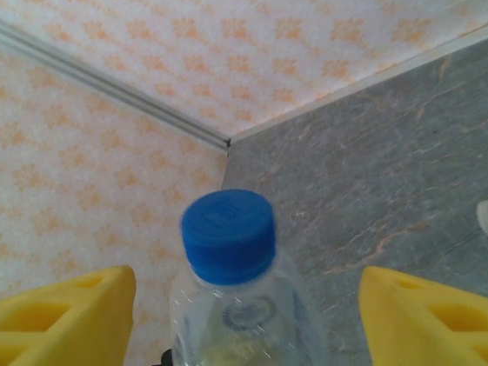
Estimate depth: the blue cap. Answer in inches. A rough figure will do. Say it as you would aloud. Four inches.
